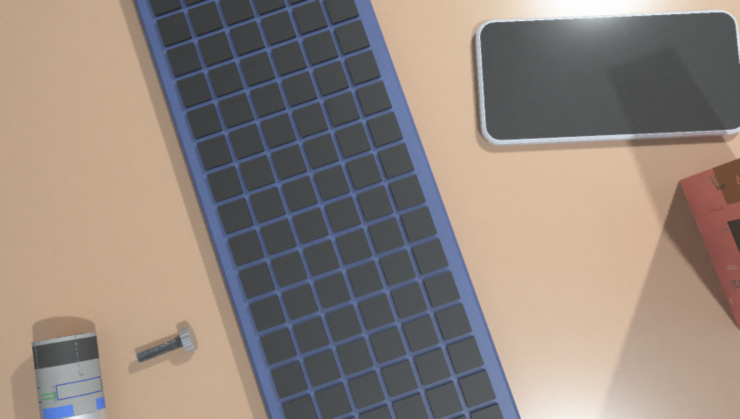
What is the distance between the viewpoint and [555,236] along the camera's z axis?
17.11 inches

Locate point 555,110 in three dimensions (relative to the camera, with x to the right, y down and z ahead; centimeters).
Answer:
(10.7, -5.7, 43.4)

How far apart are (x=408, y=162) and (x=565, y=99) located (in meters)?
0.099

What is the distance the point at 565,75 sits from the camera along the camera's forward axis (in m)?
0.437

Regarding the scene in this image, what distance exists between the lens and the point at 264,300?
414mm

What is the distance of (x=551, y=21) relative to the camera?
1.444 ft

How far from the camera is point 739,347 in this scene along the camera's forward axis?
42.7cm

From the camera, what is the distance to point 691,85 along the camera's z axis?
43.6cm

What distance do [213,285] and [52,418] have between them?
107 millimetres

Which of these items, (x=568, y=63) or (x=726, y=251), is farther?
(x=568, y=63)

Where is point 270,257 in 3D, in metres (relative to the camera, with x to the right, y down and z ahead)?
(-0.055, 0.027, 0.420)

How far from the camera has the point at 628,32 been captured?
1.442 feet

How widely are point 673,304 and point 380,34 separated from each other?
228 mm

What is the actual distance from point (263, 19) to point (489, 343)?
0.730 feet

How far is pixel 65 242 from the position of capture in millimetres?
435

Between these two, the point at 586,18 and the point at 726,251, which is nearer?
the point at 726,251

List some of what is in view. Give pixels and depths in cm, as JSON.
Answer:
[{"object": "bolt", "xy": [167, 346], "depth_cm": 41.8}]
